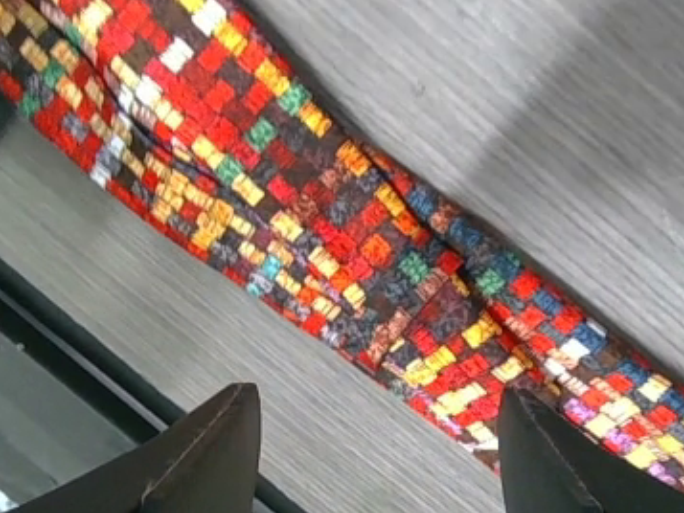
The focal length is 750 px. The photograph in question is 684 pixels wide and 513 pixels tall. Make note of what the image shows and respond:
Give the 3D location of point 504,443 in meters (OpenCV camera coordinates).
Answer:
(0.031, 0.036, 0.140)

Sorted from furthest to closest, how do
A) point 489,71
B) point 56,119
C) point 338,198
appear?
point 56,119
point 338,198
point 489,71

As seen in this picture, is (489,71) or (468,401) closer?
(489,71)

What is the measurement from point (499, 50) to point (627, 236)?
56mm

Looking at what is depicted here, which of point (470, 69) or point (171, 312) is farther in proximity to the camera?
point (171, 312)

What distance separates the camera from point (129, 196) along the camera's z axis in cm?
23.3

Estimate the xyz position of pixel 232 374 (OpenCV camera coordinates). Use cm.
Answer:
(-3.9, 4.3, 27.2)

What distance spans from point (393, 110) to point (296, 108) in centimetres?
2.6

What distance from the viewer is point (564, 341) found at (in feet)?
0.661

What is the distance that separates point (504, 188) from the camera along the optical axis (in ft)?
0.635

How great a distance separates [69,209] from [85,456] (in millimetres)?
127

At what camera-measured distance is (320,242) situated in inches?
8.36

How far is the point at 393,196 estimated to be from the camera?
20.3cm

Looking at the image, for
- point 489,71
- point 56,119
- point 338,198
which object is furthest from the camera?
point 56,119

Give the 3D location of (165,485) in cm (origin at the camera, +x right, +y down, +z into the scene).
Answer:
(-2.1, 2.8, 9.1)

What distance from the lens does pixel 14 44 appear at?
0.748 ft

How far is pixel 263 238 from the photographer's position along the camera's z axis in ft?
0.724

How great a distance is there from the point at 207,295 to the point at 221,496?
149 mm

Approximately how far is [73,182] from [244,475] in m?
0.161

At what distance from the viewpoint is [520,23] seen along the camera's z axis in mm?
174

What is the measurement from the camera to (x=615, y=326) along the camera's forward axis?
0.647 feet

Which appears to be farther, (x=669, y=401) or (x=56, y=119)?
(x=56, y=119)

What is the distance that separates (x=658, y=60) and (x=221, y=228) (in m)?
0.126
